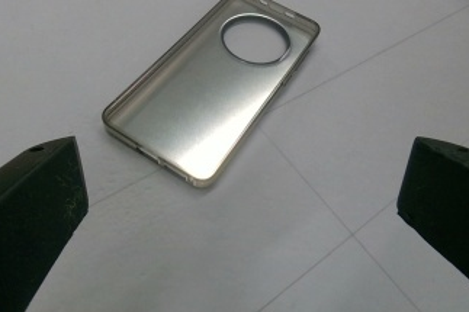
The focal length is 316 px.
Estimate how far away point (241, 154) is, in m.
0.193
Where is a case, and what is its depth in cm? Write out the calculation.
Location: (205, 102)
Opposite edges: (171, 47), (260, 112)
Size in the image = sqrt((260 - 171)^2 + (112 - 47)^2) = 110 px
Actual size: about 7.9 cm
Depth = focal length * actual size / size in the image = 316 * 7.9 / 110 = 22.7 cm
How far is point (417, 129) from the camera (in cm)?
21.9
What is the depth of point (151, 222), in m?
0.167
